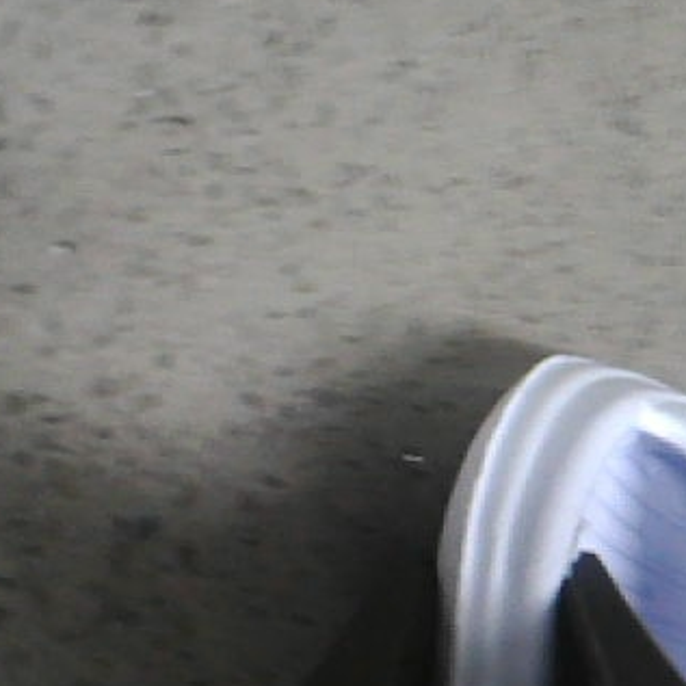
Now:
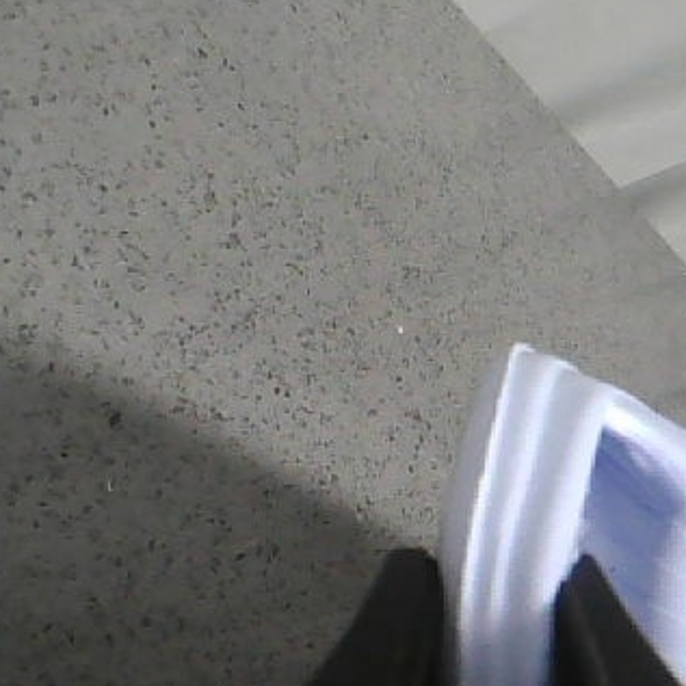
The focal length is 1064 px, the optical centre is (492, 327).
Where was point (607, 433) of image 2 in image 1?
moved
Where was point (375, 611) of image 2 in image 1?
on the gripper
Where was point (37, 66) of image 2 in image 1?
[681, 34]
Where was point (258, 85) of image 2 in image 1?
out of view
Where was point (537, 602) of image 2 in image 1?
moved
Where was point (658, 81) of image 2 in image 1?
out of view
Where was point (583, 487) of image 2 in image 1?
moved
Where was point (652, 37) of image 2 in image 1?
out of view
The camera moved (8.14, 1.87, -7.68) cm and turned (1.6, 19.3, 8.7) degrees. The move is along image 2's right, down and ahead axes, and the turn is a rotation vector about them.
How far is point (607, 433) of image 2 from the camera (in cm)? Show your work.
Same point in image 1: it moved, so can't triangulate
Estimated depth ≈ 13.7 cm
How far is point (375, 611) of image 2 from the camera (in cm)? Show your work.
Same point in image 1: it moves with the camera, so can't triangulate
Estimated depth ≈ 9.6 cm
